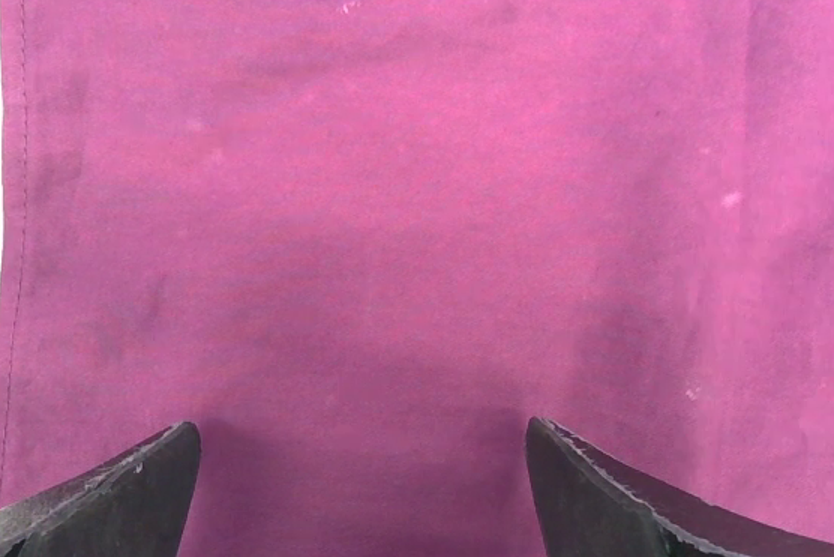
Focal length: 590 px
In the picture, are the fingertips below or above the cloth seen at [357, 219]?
below
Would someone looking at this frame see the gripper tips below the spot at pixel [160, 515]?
no
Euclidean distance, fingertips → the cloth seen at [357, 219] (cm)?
6
